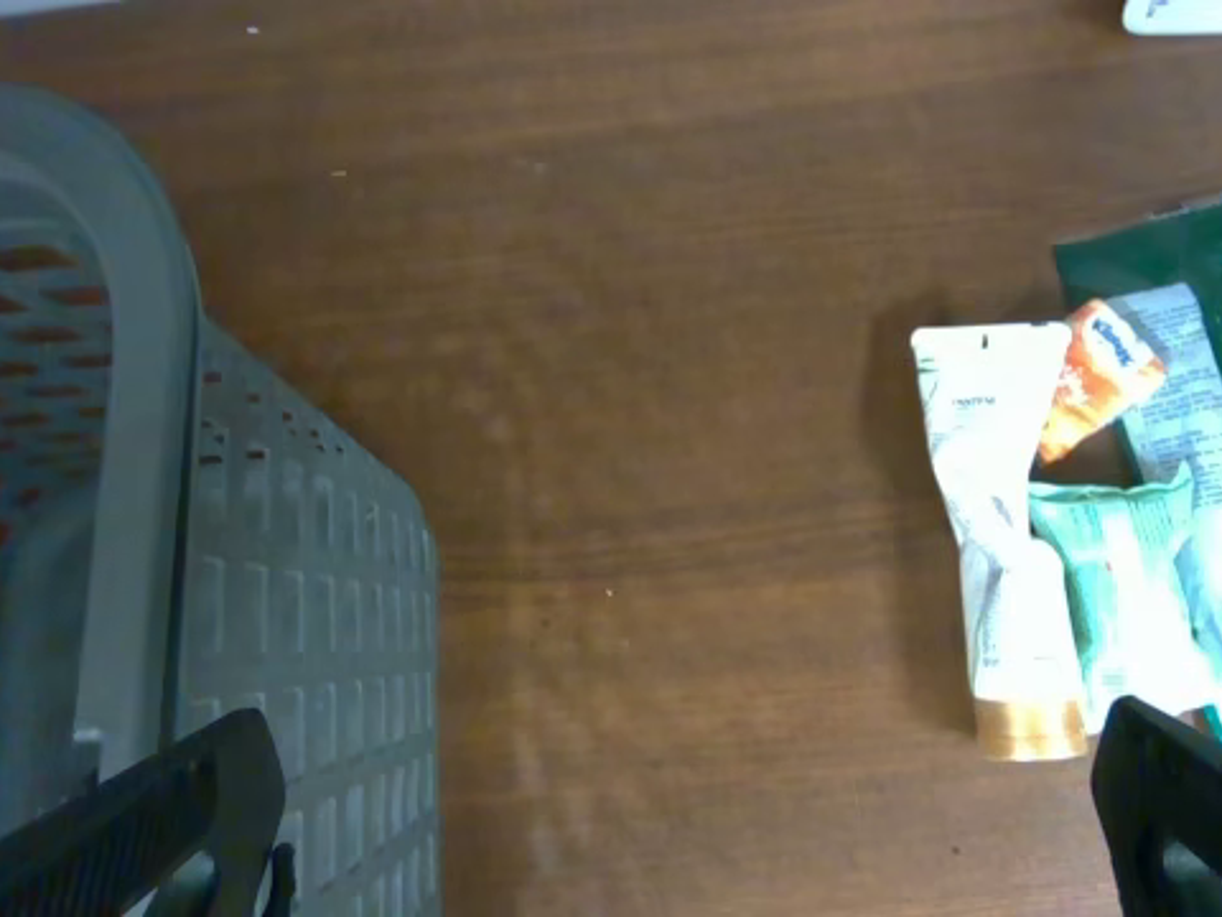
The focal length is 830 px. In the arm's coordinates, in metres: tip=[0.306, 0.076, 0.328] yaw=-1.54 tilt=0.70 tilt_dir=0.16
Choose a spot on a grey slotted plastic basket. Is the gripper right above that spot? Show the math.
Grey slotted plastic basket: pixel (156, 561)
Going straight down, the gripper lands at: (756, 681)
Error right in the image ≈ -0.114 m
Error up in the image ≈ 0.029 m
Image right, in the arm's axes = (cos(yaw), sin(yaw)) = (cos(-1.54), sin(-1.54)) = (0.031, -1.000)
Image up, in the arm's axes = (-sin(yaw), cos(yaw)) = (1.000, 0.031)
Move = error right × image right + error up × image up = -0.114 × (0.031, -1.000) + 0.029 × (1.000, 0.031) = (0.025, 0.115) m
New position = tip + move = (0.306, 0.076) + (0.025, 0.115) = (0.331, 0.191) m
Length of the move = √(0.025² + 0.115²) = 0.118 m
Lined up (within 0.02 m)? 0.118 ≥ 0.02, so no
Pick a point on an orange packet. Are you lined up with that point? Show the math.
Orange packet: pixel (1111, 380)
Going straight down, the gripper lands at: (756, 681)
Error right in the image ≈ 0.178 m
Error up in the image ≈ 0.148 m
Image right, in the arm's axes = (cos(yaw), sin(yaw)) = (cos(-1.54), sin(-1.54)) = (0.031, -1.000)
Image up, in the arm's axes = (-sin(yaw), cos(yaw)) = (1.000, 0.031)
Move = error right × image right + error up × image up = 0.178 × (0.031, -1.000) + 0.148 × (1.000, 0.031) = (0.154, -0.173) m
New position = tip + move = (0.306, 0.076) + (0.154, -0.173) = (0.460, -0.097) m
Length of the move = √(0.154² + (-0.173)²) = 0.232 m
Lined up (within 0.02 m)? 0.232 ≥ 0.02, so no
